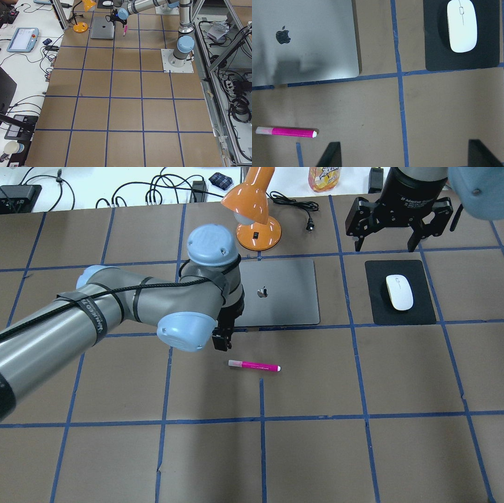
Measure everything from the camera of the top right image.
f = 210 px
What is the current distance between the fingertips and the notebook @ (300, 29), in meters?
Around 0.373 meters to the notebook @ (300, 29).

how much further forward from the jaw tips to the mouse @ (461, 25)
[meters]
0.282 meters forward.

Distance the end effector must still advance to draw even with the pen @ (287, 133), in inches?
11.7 inches.

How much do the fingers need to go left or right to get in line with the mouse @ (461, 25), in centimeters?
About 13.8 centimeters to the right, I think.

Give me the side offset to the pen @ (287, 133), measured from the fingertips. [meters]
Close to 0.238 meters to the left.

